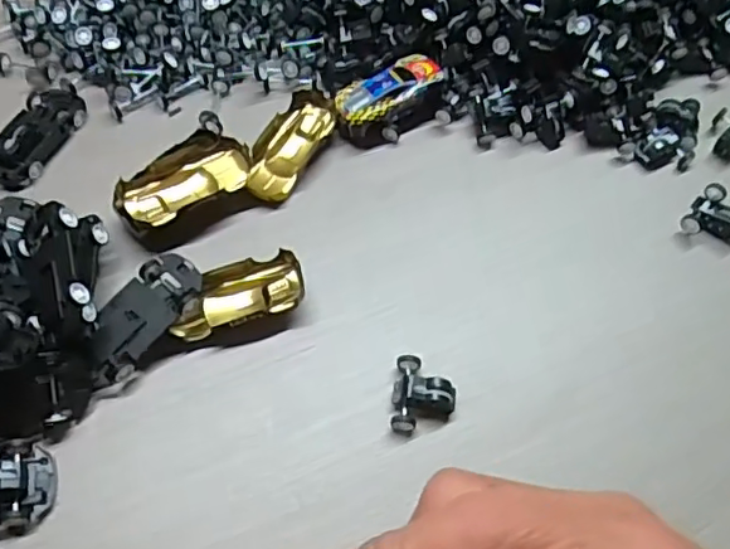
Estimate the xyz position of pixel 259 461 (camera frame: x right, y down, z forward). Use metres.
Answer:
(-0.043, 0.077, 0.288)

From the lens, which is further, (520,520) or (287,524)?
(287,524)

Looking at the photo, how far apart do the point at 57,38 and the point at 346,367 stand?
0.814 feet

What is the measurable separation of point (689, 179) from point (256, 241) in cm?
23.5

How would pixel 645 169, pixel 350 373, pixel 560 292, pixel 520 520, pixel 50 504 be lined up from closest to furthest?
pixel 520 520 → pixel 50 504 → pixel 350 373 → pixel 560 292 → pixel 645 169

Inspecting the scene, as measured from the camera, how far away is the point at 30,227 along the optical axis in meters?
0.309

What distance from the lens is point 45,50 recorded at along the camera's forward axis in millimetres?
390

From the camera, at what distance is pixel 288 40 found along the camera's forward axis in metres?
0.401

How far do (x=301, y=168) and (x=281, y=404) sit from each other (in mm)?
127

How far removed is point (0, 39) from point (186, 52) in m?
0.105

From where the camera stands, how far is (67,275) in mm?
287

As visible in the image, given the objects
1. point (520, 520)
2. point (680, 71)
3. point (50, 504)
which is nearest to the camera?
point (520, 520)

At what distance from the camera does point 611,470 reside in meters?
0.302

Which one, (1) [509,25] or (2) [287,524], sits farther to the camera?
(1) [509,25]

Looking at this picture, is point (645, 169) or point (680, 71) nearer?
point (645, 169)

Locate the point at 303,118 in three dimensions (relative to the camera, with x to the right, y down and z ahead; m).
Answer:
(-0.033, -0.083, 0.377)

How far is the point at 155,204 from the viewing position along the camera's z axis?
1.108ft

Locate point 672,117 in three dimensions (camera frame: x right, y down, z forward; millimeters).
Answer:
(172, -88, 394)

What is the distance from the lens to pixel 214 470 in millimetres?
285

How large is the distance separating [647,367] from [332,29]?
25.0 cm

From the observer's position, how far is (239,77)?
0.398m

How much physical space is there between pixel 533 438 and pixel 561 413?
20 mm

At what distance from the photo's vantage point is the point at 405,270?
33.7 cm
